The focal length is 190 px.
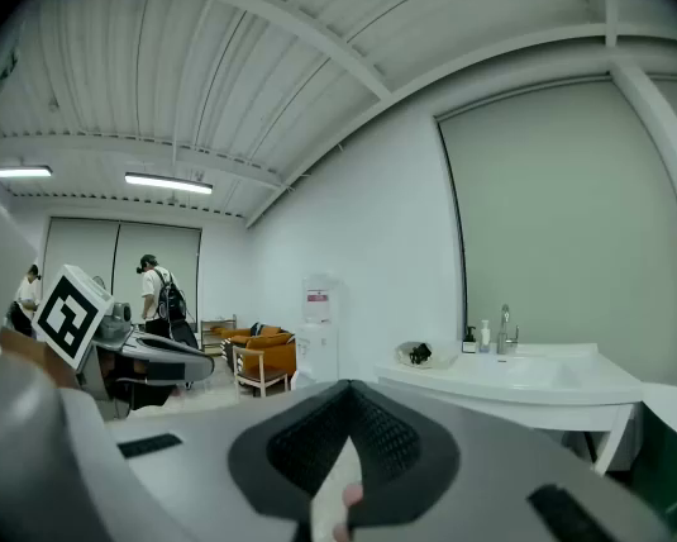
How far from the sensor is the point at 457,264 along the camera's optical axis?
3.469 ft

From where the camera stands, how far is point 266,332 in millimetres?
2792

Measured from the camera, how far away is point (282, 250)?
2.879m

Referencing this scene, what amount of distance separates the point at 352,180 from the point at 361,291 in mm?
1103

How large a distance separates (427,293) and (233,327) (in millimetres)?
4063

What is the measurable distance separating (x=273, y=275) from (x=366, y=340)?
2081 millimetres

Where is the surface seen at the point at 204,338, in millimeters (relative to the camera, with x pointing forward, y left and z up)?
(3387, 2792, -1343)

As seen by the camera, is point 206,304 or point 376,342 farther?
point 206,304

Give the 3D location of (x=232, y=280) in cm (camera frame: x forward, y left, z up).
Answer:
(393.7, 233.7, -18.1)

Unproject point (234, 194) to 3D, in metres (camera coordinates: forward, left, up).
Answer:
(3.226, 1.910, 1.424)

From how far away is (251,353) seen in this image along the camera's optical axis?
61.05 inches

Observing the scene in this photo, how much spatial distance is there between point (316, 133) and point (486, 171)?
1.806m

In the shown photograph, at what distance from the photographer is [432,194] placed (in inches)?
46.67

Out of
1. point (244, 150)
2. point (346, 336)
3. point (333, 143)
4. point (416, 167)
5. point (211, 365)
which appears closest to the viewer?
point (211, 365)

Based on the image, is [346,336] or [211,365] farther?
[346,336]

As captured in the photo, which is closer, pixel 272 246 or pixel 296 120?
pixel 296 120

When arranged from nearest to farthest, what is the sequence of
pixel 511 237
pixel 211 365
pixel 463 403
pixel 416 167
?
pixel 211 365 → pixel 463 403 → pixel 511 237 → pixel 416 167

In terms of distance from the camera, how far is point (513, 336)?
2.398 ft

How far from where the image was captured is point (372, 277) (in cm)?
151.2

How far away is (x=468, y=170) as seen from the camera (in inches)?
43.98

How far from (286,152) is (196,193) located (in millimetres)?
2043

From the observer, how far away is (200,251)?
11.875 feet

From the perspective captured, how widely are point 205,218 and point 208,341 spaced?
8.561 ft
